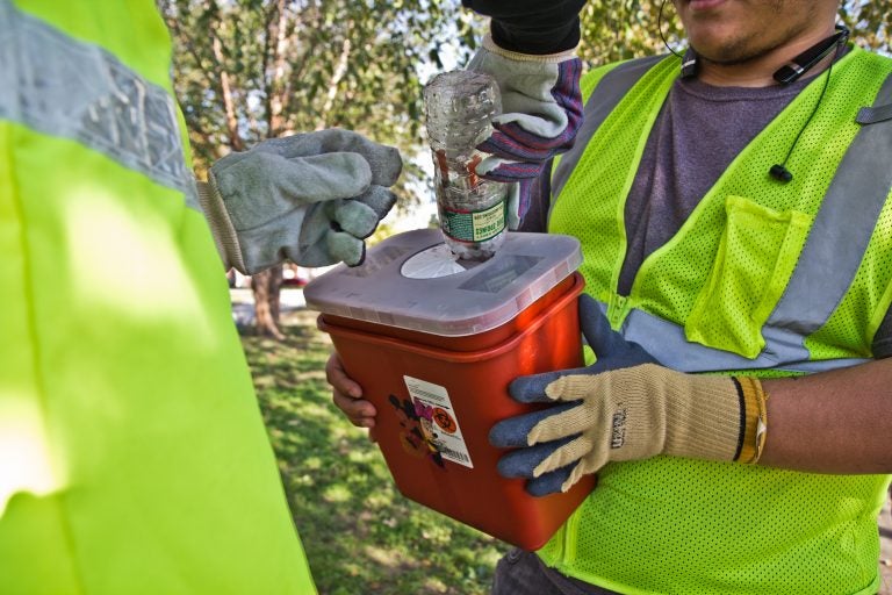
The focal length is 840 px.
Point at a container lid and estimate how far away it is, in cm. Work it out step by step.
Pixel: (445, 282)
Edges: (306, 299), (577, 266)
Apparent size = √((577 − 306)² + (299 − 266)²) = 273 px
Real size ≈ 25.0 cm
Distance = focal length × real size / apparent size = 840 × 25.0 / 273 = 76.9 cm
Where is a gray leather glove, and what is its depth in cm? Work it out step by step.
Pixel: (299, 199)
Edges: (210, 222), (398, 173)
Apparent size = √((398 − 210)² + (222 − 173)²) = 194 px
Real size ≈ 15.7 cm
Distance = focal length × real size / apparent size = 840 × 15.7 / 194 = 68.0 cm
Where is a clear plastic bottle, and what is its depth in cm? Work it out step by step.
Pixel: (459, 160)
Edges: (454, 72), (475, 258)
Apparent size = √((475 − 454)² + (258 − 72)²) = 187 px
Real size ≈ 17.6 cm
Distance = focal length × real size / apparent size = 840 × 17.6 / 187 = 79.1 cm
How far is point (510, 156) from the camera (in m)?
0.74
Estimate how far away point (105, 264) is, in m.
0.42
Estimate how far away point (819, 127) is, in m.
0.79
